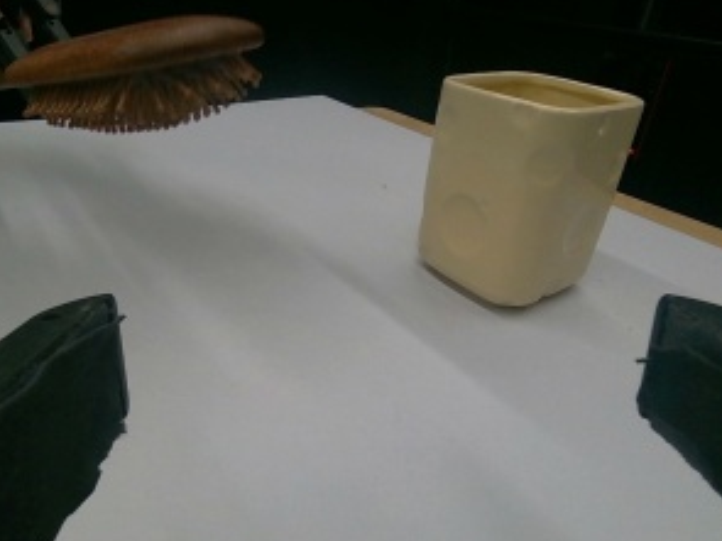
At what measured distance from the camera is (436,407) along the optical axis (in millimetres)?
225

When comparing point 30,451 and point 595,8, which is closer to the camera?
point 30,451

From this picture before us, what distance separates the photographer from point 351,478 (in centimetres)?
19.0

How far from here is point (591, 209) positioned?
0.28 metres

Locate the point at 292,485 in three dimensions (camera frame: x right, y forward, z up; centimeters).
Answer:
(-2.4, 18.6, -7.6)

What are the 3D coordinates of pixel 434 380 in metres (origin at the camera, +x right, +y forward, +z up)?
(0.033, 0.240, -0.049)

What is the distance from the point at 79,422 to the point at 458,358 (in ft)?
0.67

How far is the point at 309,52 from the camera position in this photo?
1299 mm

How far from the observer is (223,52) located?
0.817ft

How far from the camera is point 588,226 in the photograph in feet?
0.94

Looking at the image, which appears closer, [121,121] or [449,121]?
[121,121]

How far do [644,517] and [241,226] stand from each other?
0.28 metres

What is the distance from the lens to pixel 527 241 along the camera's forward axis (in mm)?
268

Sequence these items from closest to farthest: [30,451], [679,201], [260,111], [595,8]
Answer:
[30,451], [260,111], [595,8], [679,201]

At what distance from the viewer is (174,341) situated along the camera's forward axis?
248mm

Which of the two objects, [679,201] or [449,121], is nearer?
[449,121]

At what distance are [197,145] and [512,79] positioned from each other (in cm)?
30.8

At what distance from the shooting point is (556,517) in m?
0.18

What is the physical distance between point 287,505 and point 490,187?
0.17 m

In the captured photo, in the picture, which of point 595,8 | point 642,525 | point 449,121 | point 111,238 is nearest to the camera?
point 642,525

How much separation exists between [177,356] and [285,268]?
9.6 centimetres

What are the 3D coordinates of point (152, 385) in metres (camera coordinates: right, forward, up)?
(-0.089, 0.222, -0.049)

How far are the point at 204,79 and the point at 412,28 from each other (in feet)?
4.37
